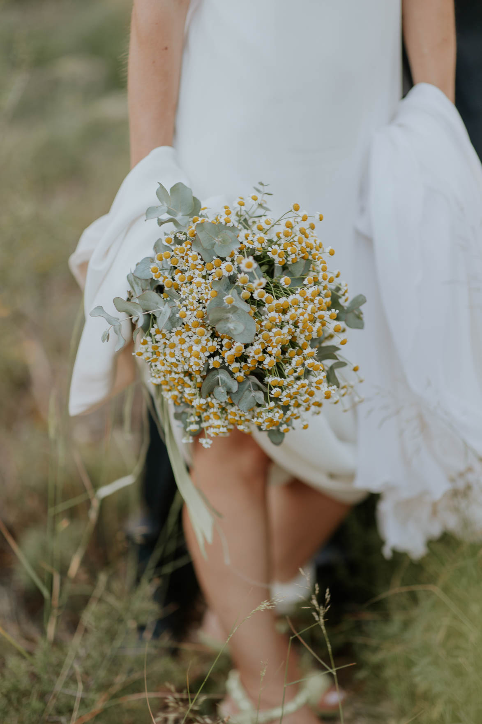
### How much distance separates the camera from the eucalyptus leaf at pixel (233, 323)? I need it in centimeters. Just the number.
94.4

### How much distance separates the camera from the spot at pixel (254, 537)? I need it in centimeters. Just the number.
128.1

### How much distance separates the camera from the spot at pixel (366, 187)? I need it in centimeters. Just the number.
120.1

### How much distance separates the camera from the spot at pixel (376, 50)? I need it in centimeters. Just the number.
114.7

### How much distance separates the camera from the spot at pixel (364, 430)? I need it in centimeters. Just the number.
123.0

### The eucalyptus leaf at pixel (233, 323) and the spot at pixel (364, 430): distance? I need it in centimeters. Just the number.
37.1

